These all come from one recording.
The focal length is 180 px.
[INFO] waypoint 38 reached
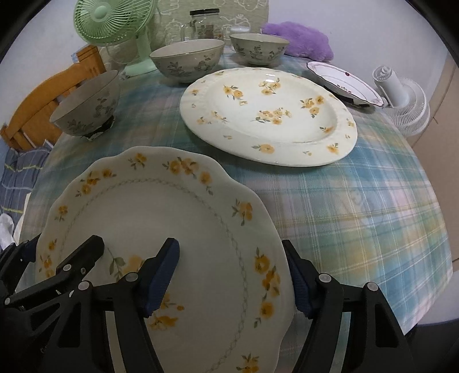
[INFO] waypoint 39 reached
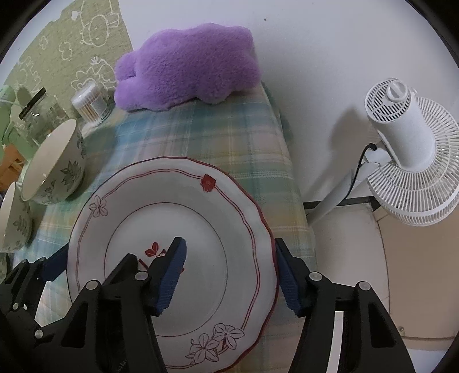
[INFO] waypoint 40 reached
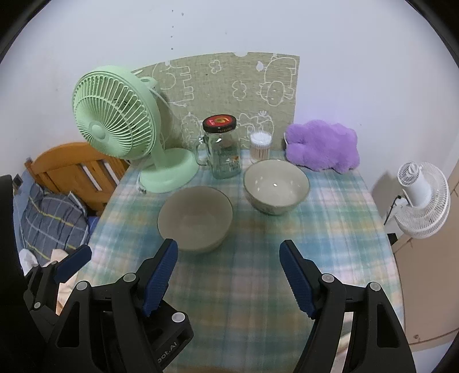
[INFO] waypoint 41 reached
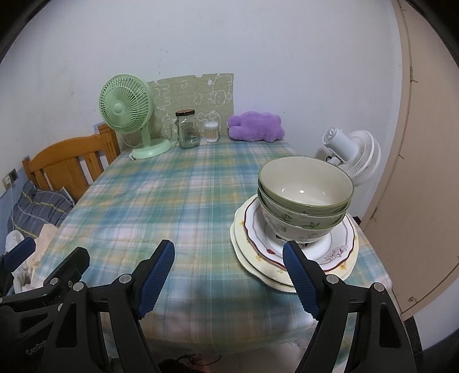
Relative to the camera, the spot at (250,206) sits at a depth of 28.7 cm.
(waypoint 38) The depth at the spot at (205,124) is 14.8 cm.
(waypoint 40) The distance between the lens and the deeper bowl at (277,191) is 37.5 cm.
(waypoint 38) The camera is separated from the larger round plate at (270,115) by 19.9 cm.
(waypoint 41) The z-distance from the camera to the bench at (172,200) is 38.7 cm.
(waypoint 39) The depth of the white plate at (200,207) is 13.8 cm.
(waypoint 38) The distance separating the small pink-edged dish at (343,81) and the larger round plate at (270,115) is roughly 28.9 cm.
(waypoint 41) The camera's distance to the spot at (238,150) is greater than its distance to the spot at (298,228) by 43.0 cm.
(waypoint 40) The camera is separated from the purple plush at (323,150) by 39.2 cm.
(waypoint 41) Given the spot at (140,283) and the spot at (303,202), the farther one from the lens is the spot at (303,202).
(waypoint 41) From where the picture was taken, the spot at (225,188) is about 42.3 cm away.
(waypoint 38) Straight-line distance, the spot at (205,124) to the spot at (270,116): 9.3 cm.
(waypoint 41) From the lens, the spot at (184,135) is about 60.9 cm away.
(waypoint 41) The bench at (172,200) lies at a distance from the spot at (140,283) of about 33.1 cm.
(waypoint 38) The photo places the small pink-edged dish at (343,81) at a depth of 28.3 cm.
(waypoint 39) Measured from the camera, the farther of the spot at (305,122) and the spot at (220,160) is the spot at (305,122).
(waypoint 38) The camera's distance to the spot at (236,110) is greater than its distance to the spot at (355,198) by 5.2 cm.
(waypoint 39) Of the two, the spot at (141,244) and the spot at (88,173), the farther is the spot at (88,173).
